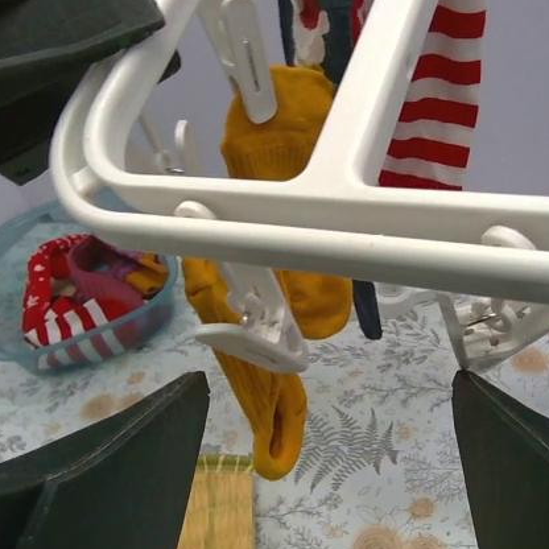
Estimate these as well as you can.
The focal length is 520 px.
- Along the approach direction, how far is the mustard sock at pixel (272, 151) past the fingertips? Use centimetres. No need to be exact.
= 14
- quick check: the mustard sock at pixel (272, 151) left or right of the tool tip
= left
